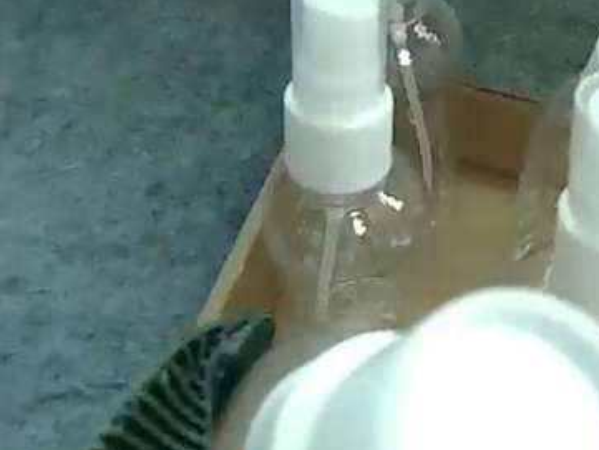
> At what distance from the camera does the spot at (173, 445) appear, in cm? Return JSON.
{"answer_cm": 9.1}
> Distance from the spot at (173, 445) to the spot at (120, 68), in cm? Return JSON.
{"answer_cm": 25.8}
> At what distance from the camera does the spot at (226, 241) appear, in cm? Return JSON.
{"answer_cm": 27.8}
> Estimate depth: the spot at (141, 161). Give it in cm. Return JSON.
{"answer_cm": 30.0}
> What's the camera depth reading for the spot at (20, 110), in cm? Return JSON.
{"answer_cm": 32.0}
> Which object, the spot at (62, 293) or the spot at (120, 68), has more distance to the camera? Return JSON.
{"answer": "spot at (120, 68)"}
